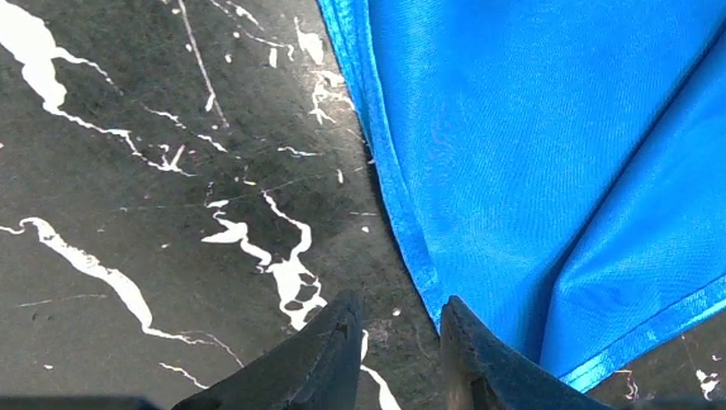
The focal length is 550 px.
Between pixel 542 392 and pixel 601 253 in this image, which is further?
pixel 601 253

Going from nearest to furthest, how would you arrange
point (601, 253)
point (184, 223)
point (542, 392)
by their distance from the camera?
point (542, 392) → point (184, 223) → point (601, 253)

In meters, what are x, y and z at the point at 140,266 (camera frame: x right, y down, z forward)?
(-0.067, 0.019, 0.171)

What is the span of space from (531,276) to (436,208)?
55mm

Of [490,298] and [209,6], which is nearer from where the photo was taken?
[209,6]

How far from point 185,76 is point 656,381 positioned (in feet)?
0.886

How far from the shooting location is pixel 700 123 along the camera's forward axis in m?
0.194

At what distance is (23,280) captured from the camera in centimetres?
16.4

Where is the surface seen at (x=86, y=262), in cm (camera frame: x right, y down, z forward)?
(-8.1, 1.7, 16.6)

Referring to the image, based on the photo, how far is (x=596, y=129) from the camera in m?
0.190

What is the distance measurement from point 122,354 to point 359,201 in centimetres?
9.3

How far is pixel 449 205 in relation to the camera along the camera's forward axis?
0.187m

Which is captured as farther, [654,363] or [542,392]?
[654,363]

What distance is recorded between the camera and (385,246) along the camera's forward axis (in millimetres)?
191

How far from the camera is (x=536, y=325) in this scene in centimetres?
22.2

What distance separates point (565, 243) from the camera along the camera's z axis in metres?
0.208

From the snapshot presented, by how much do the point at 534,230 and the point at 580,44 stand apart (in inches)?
2.65

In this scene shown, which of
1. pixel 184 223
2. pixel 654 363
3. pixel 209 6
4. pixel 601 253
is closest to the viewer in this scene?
pixel 209 6

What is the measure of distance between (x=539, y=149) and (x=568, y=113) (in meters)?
0.016

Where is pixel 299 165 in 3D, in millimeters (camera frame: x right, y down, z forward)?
(-19, -12, 170)

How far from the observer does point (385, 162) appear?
0.574 feet

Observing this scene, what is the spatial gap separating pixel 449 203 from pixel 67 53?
0.117 metres

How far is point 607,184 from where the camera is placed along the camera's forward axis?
0.201 m
